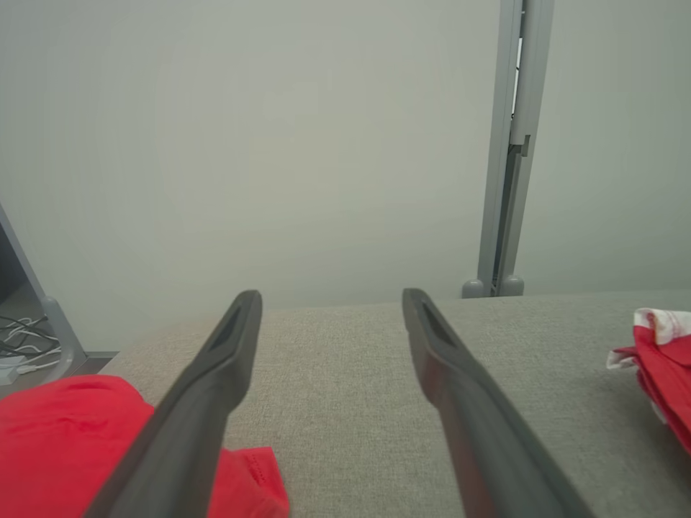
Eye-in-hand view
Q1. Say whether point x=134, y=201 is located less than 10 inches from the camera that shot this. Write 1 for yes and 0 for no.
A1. 0

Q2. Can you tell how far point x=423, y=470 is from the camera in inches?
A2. I'd estimate 8.6 inches.

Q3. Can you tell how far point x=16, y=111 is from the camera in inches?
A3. 24.3 inches.

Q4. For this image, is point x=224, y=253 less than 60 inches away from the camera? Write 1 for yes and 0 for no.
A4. 1

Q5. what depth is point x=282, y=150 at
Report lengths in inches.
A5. Approximately 24.5 inches.

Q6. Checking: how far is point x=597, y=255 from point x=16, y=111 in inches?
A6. About 43.4 inches.

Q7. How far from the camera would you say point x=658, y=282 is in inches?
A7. The depth is 26.6 inches.

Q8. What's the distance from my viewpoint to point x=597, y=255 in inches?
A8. 26.3 inches.

